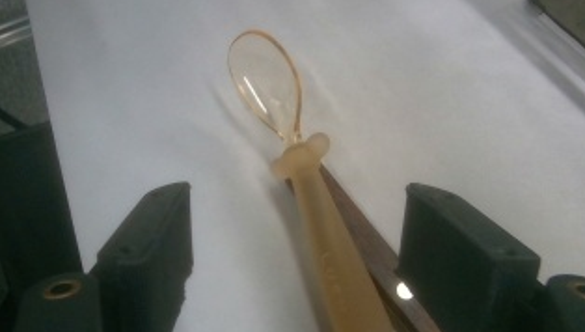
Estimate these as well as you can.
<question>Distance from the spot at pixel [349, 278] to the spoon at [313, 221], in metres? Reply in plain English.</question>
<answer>The Euclidean distance from the spoon at [313, 221] to the spot at pixel [349, 278] measures 0.023 metres.</answer>
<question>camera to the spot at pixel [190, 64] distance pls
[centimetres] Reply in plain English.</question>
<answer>The spot at pixel [190, 64] sits 20.2 centimetres from the camera.</answer>
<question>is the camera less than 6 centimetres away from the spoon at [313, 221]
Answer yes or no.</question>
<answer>no</answer>
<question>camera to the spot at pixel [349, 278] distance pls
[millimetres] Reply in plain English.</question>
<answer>Looking through the camera, the spot at pixel [349, 278] is about 138 millimetres away.</answer>
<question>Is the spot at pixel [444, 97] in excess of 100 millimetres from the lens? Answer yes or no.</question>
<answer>yes</answer>
